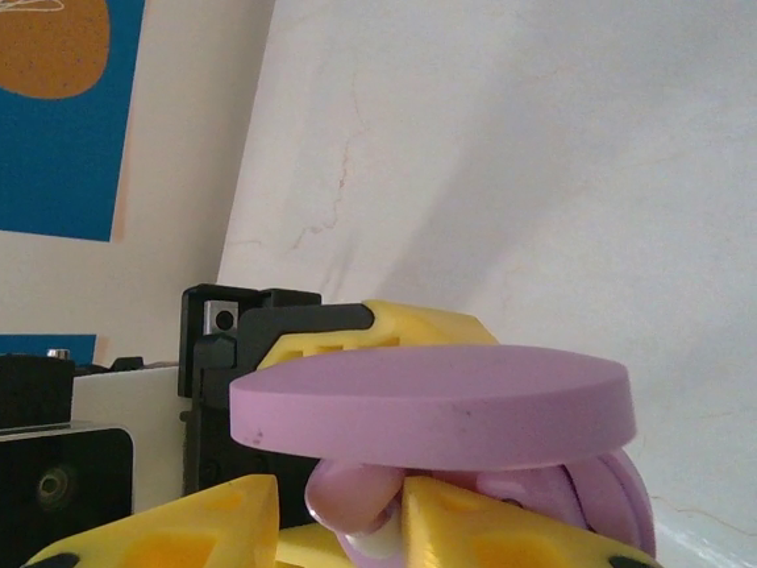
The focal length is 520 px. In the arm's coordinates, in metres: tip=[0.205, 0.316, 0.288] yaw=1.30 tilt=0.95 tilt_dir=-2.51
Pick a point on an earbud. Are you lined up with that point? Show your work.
Earbud: at (356, 493)
Spot straight below the gripper: (716, 400)
Gap right in the image ≈ 0.009 m (as if seen from straight overhead; perspective puts the point's pixel left of the landing spot)
Gap up in the image ≈ 0.004 m
Image right, in the arm's axes = (cos(yaw), sin(yaw)) = (cos(1.30), sin(1.30)) = (0.267, 0.964)
Image up, in the arm's axes = (-sin(yaw), cos(yaw)) = (-0.964, 0.267)
Move = gap right × image right + gap up × image up = 0.009 × (0.267, 0.964) + 0.004 × (-0.964, 0.267) = (-0.001, 0.010) m
New position = tip + move = (0.205, 0.316) + (-0.001, 0.010) = (0.204, 0.326) m
Length of the move = √((-0.001)² + 0.010²) = 0.010 m
Lined up (within 0.02 m)? 0.010 < 0.02, so yes
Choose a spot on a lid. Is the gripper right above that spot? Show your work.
Lid: at (435, 407)
Spot straight below the gripper: (716, 400)
Gap right in the image ≈ 0.036 m (as if seen from straight overhead; perspective puts the point's pixel left of the landing spot)
Gap up in the image ≈ 0.021 m
Image right, in the arm's axes = (cos(yaw), sin(yaw)) = (cos(1.30), sin(1.30)) = (0.267, 0.964)
Image up, in the arm's axes = (-sin(yaw), cos(yaw)) = (-0.964, 0.267)
Move = gap right × image right + gap up × image up = 0.036 × (0.267, 0.964) + 0.021 × (-0.964, 0.267) = (-0.011, 0.040) m
New position = tip + move = (0.205, 0.316) + (-0.011, 0.040) = (0.194, 0.356) m
Length of the move = √((-0.011)² + 0.040²) = 0.041 m
Lined up (within 0.02 m)? 0.041 ≥ 0.02, so no
